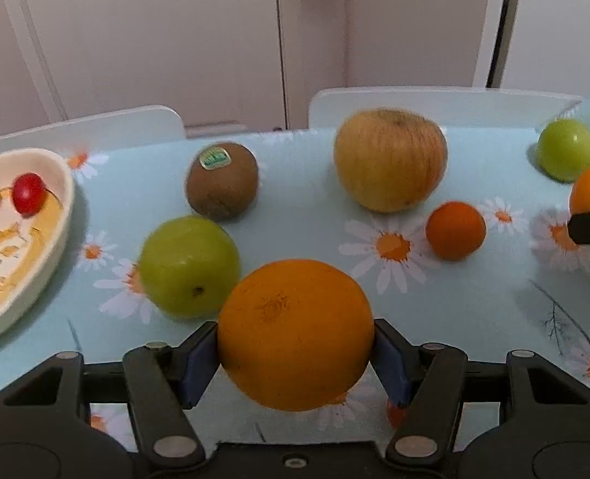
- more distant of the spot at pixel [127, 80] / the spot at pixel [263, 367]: the spot at pixel [127, 80]
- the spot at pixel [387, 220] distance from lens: 0.27 metres
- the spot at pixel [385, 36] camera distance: 0.69 metres
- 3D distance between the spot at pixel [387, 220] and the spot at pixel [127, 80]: 1.18 metres
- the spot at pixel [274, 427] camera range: 0.18 metres
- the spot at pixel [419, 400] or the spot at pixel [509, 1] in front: the spot at pixel [419, 400]
